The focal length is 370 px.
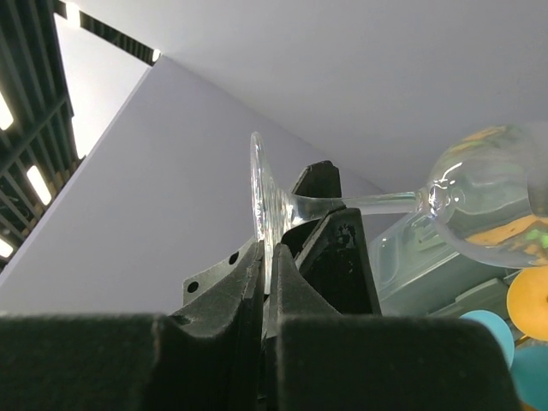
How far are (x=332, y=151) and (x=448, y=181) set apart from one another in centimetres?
89.6

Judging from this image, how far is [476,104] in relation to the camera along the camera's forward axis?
670mm

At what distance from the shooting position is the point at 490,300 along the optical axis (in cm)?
65.0

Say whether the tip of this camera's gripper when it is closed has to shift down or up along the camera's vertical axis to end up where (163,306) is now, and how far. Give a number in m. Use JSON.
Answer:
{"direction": "down", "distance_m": 0.212}

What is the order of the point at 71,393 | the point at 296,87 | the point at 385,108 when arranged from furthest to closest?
1. the point at 296,87
2. the point at 385,108
3. the point at 71,393

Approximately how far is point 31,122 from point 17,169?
18.63 inches

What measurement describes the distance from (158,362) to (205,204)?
91.8 cm

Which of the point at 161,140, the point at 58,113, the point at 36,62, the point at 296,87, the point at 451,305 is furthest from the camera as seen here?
the point at 58,113

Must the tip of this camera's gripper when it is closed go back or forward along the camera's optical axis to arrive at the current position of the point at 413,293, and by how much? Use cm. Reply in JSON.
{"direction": "forward", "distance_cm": 57.1}

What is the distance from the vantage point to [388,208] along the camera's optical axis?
0.545 feet

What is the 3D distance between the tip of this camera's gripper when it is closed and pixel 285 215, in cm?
2.1

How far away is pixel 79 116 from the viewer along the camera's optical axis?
162.3 centimetres

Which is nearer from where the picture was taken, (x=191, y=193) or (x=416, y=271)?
(x=416, y=271)

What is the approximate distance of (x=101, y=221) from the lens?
0.86 meters

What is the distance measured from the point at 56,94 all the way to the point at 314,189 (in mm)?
4006

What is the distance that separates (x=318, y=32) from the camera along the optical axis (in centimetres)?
68.1

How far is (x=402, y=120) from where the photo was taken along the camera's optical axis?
0.80 meters

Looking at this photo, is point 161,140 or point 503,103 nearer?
point 503,103

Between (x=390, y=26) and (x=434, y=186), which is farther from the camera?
(x=390, y=26)

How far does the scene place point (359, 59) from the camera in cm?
69.9

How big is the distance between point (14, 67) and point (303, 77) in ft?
9.91

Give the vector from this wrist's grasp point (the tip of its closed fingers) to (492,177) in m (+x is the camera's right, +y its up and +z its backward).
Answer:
(0.097, 0.030, -0.009)

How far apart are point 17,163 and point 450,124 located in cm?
379.1

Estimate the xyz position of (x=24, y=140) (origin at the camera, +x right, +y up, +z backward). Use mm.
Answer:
(-2232, 579, -3353)

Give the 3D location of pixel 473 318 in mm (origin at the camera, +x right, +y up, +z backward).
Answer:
(213, -121, -390)

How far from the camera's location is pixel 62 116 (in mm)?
3702

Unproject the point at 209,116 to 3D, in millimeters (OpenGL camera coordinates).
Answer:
(-168, 234, -975)
